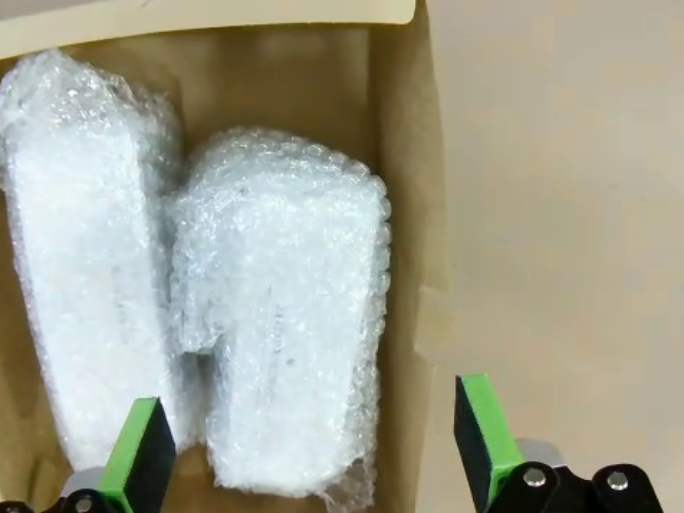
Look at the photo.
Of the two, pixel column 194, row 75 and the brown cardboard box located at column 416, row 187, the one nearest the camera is the brown cardboard box located at column 416, row 187.
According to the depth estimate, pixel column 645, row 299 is 303 mm from the camera.
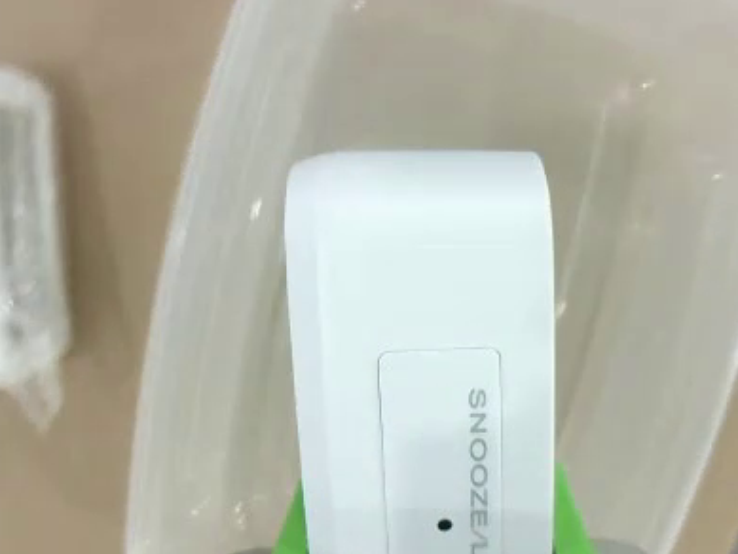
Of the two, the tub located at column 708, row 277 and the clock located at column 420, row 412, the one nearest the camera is the clock.
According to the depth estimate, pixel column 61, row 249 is 330 mm from the camera.
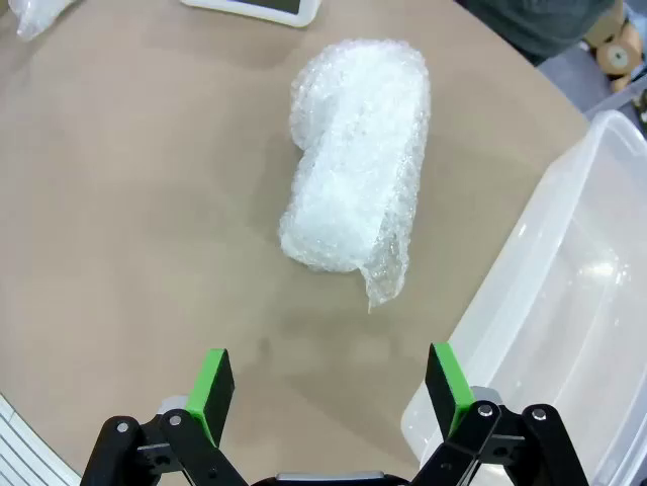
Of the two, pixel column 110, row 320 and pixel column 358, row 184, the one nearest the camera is pixel column 358, row 184.
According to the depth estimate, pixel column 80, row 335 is 233 mm from the camera.
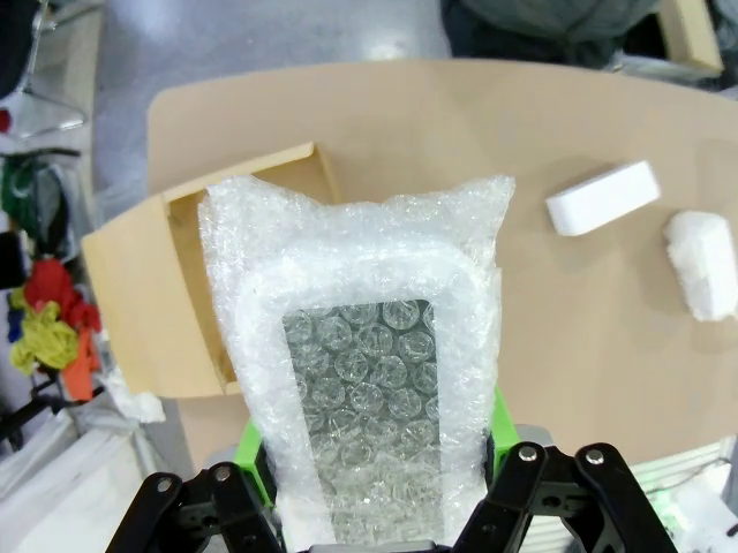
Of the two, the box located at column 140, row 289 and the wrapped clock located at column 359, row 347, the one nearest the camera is the wrapped clock.
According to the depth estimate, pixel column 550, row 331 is 518 mm from the camera.
